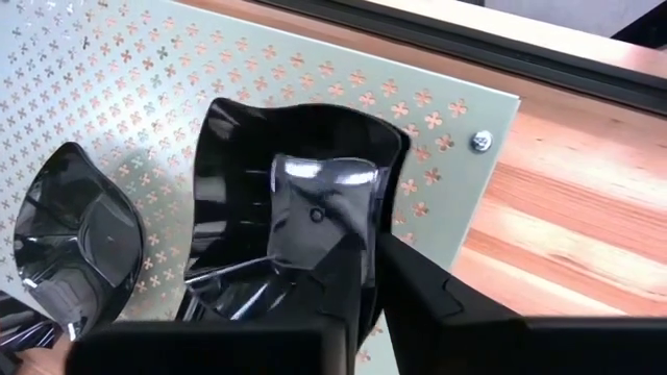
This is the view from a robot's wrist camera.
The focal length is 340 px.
(1) What's the sideways correction so the jaws line up with the stand at pixel (x=314, y=63), in centimetres?
Solution: With respect to the gripper tips, the lateral displacement of the stand at pixel (x=314, y=63) is 2.2 cm to the left.
(2) What's the fingertip-to-target distance if the target is the glossy black mini shaped plate at pixel (x=293, y=209), in centimetres?
Solution: The separation between the fingertips and the glossy black mini shaped plate at pixel (x=293, y=209) measures 3.2 cm.
(3) What's the image-vertical offset of the stand at pixel (x=314, y=63) from the gripper's line in the wrist camera, in centimetres?
Solution: Viewed through the wrist-mounted camera, the stand at pixel (x=314, y=63) is displaced vertically from the gripper's boresight by 5.5 cm up.
(4) Forward distance along the gripper's pointing direction, fingertips to the stand at pixel (x=314, y=63), in centimetres?
Solution: The remaining forward travel before the fingers are even with the stand at pixel (x=314, y=63) is 7.8 cm.
